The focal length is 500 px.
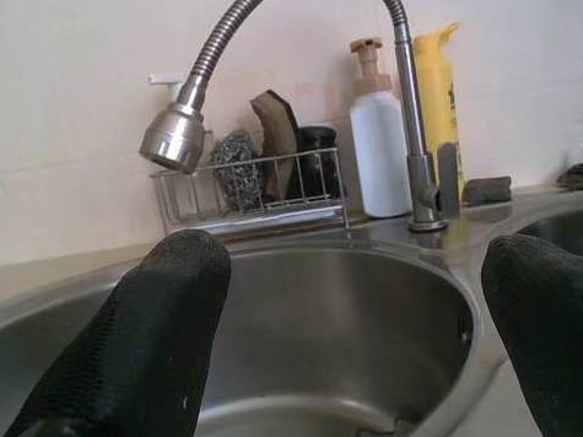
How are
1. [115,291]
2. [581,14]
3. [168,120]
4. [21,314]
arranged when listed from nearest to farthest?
[115,291], [168,120], [21,314], [581,14]

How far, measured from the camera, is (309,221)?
1.763 ft

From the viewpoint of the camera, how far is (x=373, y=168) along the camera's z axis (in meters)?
0.528

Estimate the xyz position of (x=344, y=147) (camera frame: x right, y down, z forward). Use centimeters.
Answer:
(6.1, -8.1, 56.8)

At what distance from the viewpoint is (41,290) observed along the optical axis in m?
0.495

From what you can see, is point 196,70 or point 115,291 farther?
point 196,70

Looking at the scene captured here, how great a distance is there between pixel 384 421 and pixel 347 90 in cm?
35.1

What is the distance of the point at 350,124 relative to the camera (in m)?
0.534

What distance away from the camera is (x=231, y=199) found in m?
0.554

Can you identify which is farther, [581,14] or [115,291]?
[581,14]

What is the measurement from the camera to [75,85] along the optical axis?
0.611 meters

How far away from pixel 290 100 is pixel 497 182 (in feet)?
0.839

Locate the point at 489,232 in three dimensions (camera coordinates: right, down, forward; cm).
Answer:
(18.3, 1.3, 45.2)

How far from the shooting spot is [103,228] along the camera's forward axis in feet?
2.120

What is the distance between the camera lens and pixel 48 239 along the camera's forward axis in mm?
658

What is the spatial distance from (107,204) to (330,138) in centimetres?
29.4

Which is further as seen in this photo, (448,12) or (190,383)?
(448,12)

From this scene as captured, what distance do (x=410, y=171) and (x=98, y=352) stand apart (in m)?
0.454

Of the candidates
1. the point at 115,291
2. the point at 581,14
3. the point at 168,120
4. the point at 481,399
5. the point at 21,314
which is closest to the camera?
the point at 115,291

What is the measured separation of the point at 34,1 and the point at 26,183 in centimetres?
21.7

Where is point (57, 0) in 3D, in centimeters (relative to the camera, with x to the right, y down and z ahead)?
(-27.4, -25.6, 59.5)

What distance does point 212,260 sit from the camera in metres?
0.092

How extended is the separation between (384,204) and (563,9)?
0.989 feet
